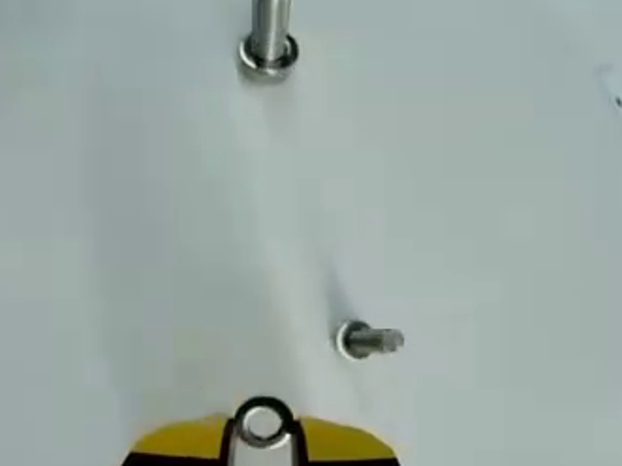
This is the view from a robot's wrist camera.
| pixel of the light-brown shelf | not in frame |
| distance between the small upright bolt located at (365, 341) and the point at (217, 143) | 13.0 cm |
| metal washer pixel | (265, 429) |
